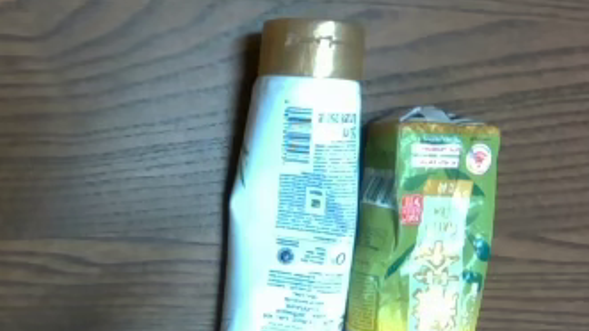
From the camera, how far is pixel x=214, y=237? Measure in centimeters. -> About 29.1cm.
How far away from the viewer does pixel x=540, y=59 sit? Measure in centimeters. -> About 35.0cm.
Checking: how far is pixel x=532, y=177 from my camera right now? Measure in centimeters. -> About 34.9cm.
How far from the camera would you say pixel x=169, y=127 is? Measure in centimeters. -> About 28.4cm.
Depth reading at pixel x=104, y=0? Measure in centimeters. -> About 27.4cm.
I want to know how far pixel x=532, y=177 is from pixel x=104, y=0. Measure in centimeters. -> About 25.1cm.
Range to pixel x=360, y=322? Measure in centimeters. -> About 28.5cm.
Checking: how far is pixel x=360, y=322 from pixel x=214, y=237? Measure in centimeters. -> About 8.3cm.
